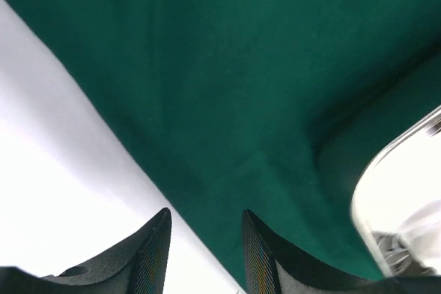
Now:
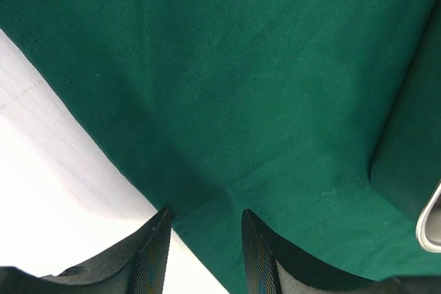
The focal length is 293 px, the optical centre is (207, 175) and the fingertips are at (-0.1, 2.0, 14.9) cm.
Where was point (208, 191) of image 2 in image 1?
[198, 185]
